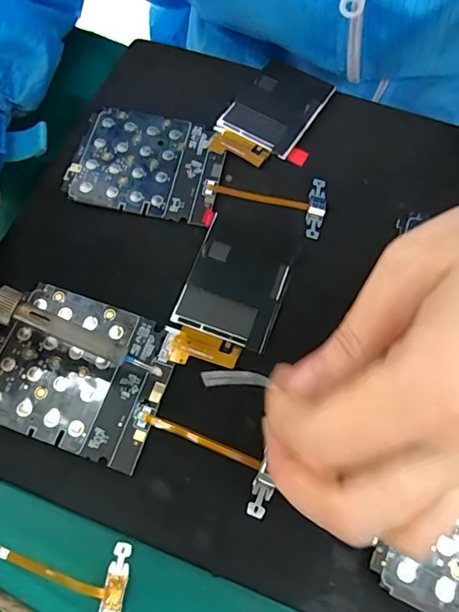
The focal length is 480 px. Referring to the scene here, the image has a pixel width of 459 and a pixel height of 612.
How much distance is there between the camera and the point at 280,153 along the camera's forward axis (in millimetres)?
250

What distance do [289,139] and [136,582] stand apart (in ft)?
0.720

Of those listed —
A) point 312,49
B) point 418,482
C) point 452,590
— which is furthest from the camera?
point 312,49

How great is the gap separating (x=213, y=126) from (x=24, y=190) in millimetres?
113

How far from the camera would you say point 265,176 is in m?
0.247

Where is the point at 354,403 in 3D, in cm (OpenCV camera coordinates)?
(3.5, 2.7, 13.9)

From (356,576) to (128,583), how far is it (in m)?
0.090

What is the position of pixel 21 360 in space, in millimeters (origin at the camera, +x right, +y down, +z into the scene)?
(-89, 23, 205)

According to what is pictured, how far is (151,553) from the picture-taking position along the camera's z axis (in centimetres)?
20.7

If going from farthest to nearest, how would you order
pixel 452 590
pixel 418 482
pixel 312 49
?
pixel 312 49
pixel 452 590
pixel 418 482

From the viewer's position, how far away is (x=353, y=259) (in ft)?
0.762

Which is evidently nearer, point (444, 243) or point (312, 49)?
point (444, 243)

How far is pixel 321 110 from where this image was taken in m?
0.263

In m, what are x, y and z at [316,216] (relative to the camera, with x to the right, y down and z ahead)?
(0.043, -0.045, 0.239)

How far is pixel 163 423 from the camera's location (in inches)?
7.87

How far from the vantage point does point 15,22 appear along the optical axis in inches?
8.72

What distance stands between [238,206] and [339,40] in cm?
10.2

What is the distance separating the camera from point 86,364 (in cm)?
20.6

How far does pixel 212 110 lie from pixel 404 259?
0.162m

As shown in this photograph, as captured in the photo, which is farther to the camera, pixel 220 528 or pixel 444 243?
pixel 220 528

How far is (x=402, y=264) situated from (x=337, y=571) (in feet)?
0.384

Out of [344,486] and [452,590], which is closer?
[344,486]

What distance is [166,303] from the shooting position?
8.59 inches
